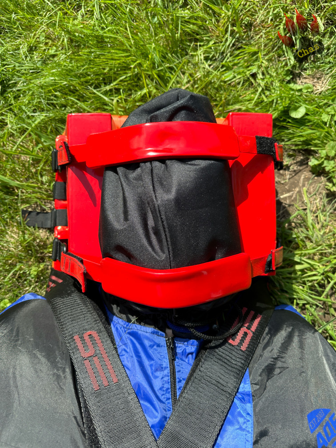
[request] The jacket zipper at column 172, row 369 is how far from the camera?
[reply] around 54.9 cm
